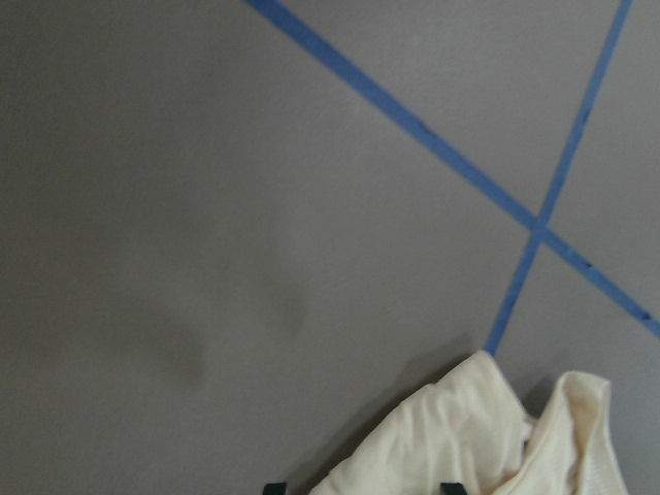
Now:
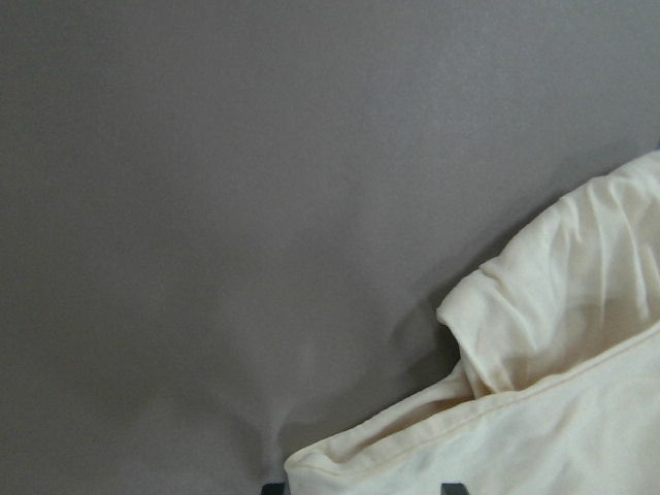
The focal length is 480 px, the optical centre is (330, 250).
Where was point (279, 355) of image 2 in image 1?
out of view
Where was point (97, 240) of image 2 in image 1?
out of view
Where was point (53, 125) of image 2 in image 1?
out of view
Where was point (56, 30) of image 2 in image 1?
out of view
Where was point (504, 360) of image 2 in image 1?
out of view
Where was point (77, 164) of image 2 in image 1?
out of view
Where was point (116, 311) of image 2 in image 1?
out of view
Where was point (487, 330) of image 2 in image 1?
out of view
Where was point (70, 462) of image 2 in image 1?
out of view
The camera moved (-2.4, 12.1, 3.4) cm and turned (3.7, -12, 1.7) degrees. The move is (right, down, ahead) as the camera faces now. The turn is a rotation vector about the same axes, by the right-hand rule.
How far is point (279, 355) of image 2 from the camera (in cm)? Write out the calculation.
In image 1: out of view, so can't triangulate
Depth ≈ 16.4 cm
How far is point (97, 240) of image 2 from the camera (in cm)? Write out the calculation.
In image 1: out of view, so can't triangulate
Depth ≈ 14.7 cm
